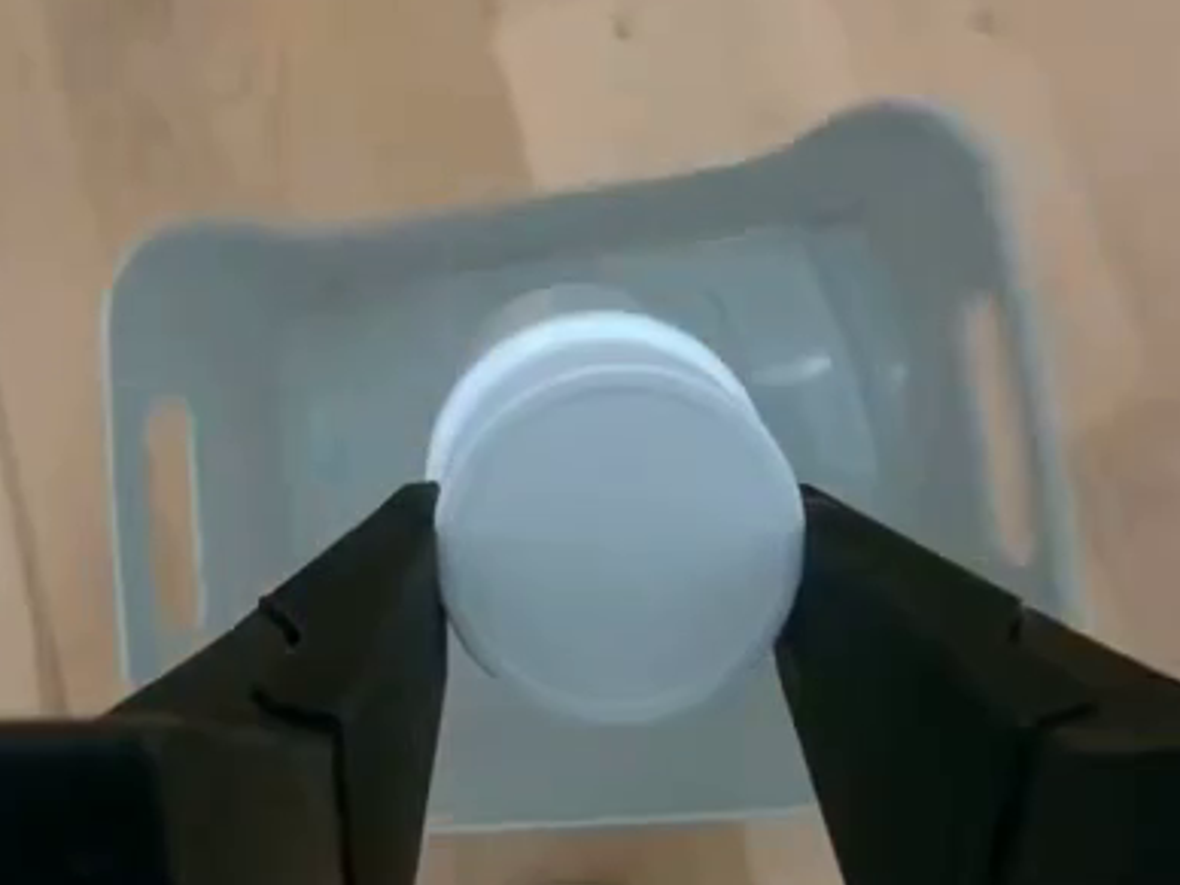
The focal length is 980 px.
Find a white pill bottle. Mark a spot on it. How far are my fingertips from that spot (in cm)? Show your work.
Where the fingertips would meet: pixel (601, 521), depth ≈ 10.9 cm
White pill bottle: pixel (615, 512), depth ≈ 8.8 cm
Forward = object depth - fingertip depth = 8.8 - 10.9 = -2.1 cm
Right of the fingertips ≈ -0.1 cm
Down from the fingertips ≈ -0.4 cm
Straight-line distance = √(forward² + right² + down²) = √((-2.1)² + (-0.1)² + (-0.4)²) = 2.1 cm
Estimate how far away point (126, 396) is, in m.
0.222
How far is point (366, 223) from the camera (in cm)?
29.1
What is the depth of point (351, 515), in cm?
29.0
